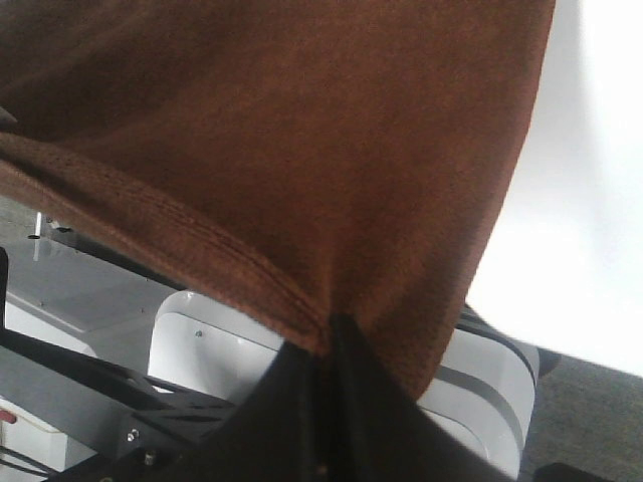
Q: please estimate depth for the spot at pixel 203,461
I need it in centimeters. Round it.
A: approximately 6 cm
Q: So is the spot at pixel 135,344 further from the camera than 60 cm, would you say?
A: yes
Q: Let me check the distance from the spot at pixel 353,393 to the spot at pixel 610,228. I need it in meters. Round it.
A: approximately 0.24 m
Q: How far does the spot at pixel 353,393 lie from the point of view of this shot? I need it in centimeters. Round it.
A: approximately 8 cm
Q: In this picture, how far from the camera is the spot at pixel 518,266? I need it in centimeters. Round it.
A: approximately 30 cm
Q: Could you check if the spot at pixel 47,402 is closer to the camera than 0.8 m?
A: yes
